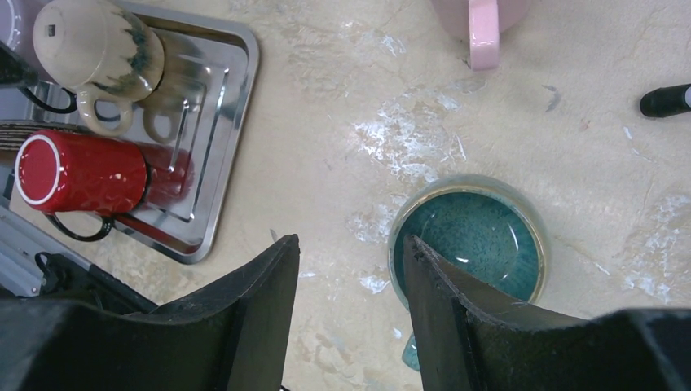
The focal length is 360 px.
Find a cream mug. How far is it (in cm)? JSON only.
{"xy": [99, 49], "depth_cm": 33.0}
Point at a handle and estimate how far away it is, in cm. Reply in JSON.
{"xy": [483, 41], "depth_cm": 18.8}
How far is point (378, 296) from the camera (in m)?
0.317
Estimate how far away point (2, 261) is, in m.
0.511
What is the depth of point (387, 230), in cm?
31.2
